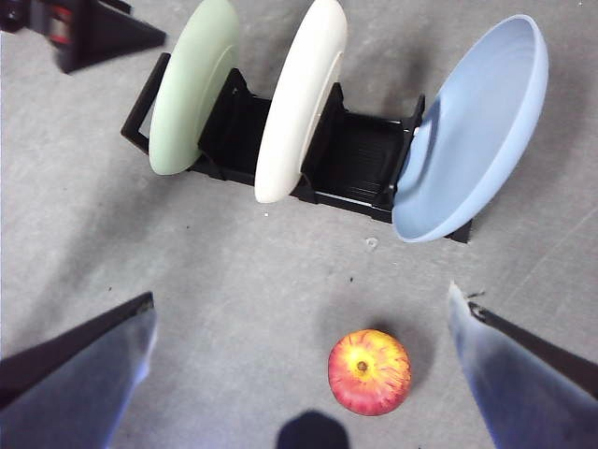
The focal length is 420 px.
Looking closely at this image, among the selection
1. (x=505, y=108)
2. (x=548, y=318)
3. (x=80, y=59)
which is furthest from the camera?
(x=548, y=318)

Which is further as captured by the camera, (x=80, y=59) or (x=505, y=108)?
(x=505, y=108)

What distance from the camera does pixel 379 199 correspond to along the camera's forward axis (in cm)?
44.0

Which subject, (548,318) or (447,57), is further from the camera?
(447,57)

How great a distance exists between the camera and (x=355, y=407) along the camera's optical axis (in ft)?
0.279

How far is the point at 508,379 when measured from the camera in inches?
3.37

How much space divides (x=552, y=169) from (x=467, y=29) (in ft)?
0.673

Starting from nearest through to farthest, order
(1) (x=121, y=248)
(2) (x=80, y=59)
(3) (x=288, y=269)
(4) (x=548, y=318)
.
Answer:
(2) (x=80, y=59)
(4) (x=548, y=318)
(3) (x=288, y=269)
(1) (x=121, y=248)

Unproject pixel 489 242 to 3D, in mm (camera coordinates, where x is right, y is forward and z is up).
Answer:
(180, 417, -19)

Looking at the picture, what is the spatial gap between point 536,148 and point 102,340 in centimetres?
45.8

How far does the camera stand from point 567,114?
438 millimetres

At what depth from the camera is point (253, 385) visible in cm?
7.9

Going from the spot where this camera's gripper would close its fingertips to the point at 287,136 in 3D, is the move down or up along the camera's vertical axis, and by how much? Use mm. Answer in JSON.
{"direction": "up", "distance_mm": 94}

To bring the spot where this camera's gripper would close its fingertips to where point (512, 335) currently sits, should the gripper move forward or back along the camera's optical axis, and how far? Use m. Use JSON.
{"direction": "back", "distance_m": 0.048}

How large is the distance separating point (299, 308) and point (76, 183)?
0.381m

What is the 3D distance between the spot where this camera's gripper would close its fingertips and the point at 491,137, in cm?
27.1

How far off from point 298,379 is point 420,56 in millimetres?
399

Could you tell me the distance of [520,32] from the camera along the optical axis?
0.334m

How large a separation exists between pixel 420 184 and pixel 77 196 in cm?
46.3

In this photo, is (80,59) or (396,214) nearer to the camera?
(80,59)

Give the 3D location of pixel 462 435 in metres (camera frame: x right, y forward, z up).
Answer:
(0.020, 0.054, -0.027)

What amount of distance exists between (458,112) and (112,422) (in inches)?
17.06

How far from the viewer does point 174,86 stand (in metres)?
0.384

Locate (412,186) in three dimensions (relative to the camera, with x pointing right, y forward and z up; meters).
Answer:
(0.111, 0.439, 0.038)

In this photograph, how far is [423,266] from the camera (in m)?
0.428

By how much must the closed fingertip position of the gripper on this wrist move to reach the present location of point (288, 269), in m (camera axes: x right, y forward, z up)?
(-0.020, 0.332, -0.026)

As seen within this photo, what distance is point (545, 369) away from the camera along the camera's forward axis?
7.5cm
